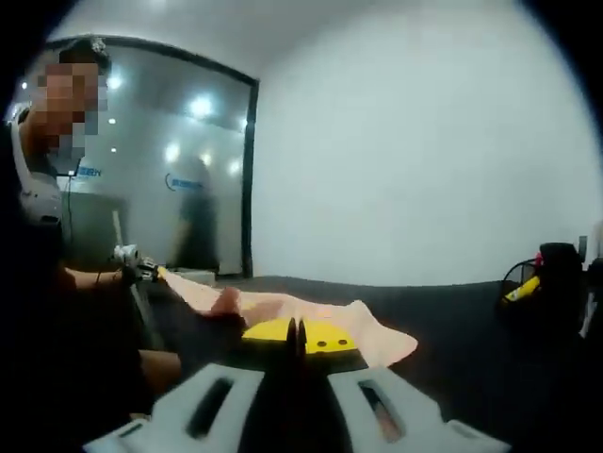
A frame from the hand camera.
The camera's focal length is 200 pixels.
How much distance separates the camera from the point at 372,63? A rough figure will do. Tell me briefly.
It's about 693 mm away.
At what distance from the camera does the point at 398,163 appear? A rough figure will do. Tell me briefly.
663 mm, roughly.
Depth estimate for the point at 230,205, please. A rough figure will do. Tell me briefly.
Close to 1215 mm.
